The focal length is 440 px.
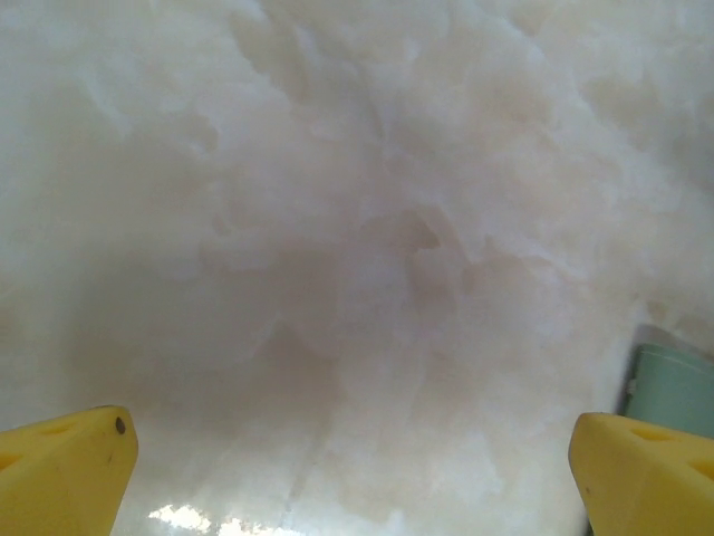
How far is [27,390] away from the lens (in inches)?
4.05

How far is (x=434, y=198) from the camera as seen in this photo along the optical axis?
0.437 feet

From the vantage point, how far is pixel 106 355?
10.8cm

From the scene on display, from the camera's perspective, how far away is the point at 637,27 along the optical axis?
157mm

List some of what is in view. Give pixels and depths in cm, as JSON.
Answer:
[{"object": "card holder", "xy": [675, 389], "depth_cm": 14.7}]

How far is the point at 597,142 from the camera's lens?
0.15 meters

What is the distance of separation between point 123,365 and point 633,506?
0.368 ft

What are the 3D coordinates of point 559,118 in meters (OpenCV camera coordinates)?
(0.071, -0.051, 0.147)

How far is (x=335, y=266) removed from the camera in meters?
0.12

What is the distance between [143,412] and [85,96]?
0.08m

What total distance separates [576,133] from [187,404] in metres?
0.15

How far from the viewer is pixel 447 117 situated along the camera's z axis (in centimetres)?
13.5

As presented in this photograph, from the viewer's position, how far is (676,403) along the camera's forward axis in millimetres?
147

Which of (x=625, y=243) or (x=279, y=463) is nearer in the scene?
(x=279, y=463)

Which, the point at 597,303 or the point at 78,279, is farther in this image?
the point at 597,303

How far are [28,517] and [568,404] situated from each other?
14.6cm

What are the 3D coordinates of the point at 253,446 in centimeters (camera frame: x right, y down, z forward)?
(-2.6, 4.7, 11.7)

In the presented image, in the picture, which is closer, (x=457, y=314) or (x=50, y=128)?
(x=50, y=128)
